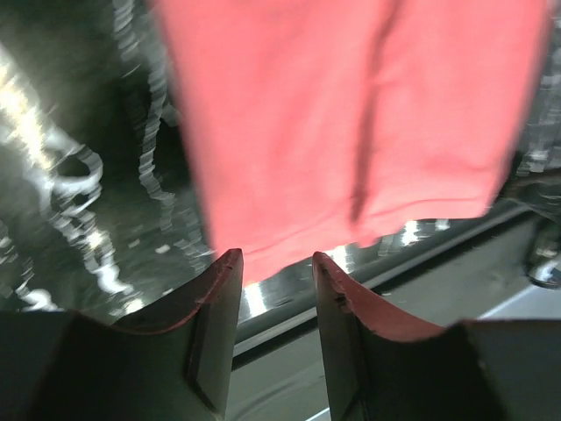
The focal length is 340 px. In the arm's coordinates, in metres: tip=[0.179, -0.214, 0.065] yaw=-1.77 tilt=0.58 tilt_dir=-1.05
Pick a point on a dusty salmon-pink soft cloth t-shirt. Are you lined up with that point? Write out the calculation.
Dusty salmon-pink soft cloth t-shirt: at (344, 120)
Spot straight below the gripper: (243, 216)
Gap right in the picture: about 0.059 m
Gap up in the picture: about 0.046 m
Picture right, in the arm's axes = (cos(yaw), sin(yaw)) = (cos(-1.77), sin(-1.77)) = (-0.198, -0.980)
Picture up, in the arm's axes = (-sin(yaw), cos(yaw)) = (0.980, -0.198)
Move = gap right * picture right + gap up * picture up = 0.059 * (-0.198, -0.980) + 0.046 * (0.980, -0.198) = (0.033, -0.067) m
New position = tip + move = (0.179, -0.214) + (0.033, -0.067) = (0.212, -0.281) m
Distance to move = sqrt(0.033^2 + (-0.067)^2) = 0.075 m
Lined up (within 0.02 m)? 0.075 >= 0.02, so no
